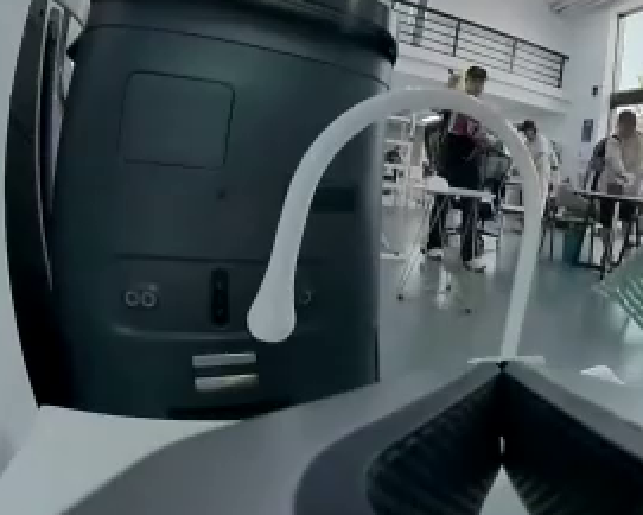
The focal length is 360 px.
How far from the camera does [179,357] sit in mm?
605

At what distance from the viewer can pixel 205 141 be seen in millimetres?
529

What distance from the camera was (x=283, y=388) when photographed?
65.0 cm

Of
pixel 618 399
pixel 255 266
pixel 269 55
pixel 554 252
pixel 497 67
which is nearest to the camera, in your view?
pixel 618 399

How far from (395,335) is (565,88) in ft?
19.708

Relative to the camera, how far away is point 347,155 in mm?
579

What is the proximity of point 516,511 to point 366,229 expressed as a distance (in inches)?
18.48

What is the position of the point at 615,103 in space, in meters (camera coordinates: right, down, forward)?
(4.497, -2.444, 3.957)

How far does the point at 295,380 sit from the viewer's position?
65.3 cm

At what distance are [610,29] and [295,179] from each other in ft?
21.852

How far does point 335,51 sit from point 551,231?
128.69 inches

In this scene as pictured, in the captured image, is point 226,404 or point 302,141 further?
point 226,404

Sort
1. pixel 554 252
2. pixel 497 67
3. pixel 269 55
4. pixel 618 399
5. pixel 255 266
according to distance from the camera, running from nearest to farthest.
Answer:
pixel 618 399
pixel 269 55
pixel 255 266
pixel 554 252
pixel 497 67

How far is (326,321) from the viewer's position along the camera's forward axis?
64.0 centimetres

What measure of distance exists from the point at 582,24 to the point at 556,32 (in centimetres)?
52.1

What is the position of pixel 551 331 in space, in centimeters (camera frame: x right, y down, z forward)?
(115.4, 44.5, 162.5)

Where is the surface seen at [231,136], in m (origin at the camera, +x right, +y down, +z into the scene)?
(-0.136, -0.166, 0.532)

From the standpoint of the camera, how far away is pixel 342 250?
2.029 feet

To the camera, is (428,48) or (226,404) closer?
(226,404)

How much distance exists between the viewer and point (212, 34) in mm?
492

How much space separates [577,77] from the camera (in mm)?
4522

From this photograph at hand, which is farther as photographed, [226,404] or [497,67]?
[497,67]

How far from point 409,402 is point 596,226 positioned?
337.5cm
